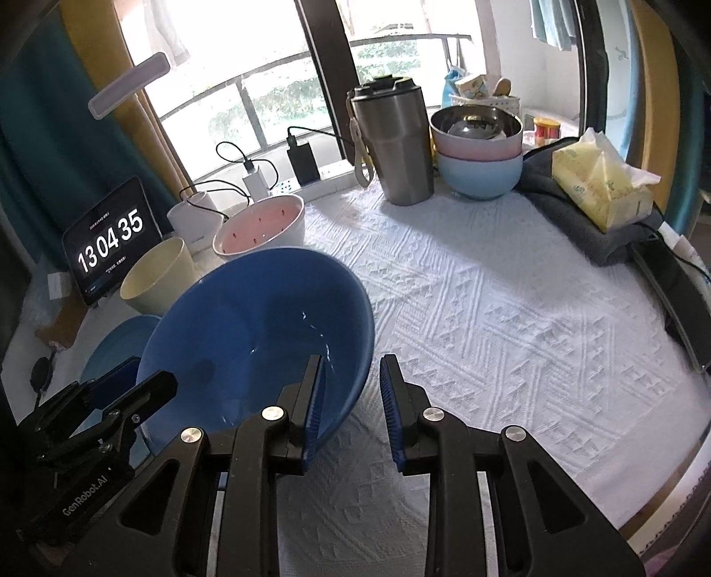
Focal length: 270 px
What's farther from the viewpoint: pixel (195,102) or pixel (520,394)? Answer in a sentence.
That's pixel (195,102).
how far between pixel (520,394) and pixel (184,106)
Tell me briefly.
Around 220.9 centimetres, point to point.
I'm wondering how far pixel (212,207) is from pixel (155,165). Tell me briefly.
15.6 centimetres
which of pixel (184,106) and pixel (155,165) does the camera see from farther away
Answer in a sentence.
That's pixel (184,106).
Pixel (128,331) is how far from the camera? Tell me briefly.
Depth: 25.3 centimetres.
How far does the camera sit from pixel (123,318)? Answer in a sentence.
It's about 33.7 centimetres away.
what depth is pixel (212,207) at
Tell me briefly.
42.2 centimetres, roughly.
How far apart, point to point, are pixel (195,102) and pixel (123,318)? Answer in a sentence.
They're about 181.6 centimetres apart.
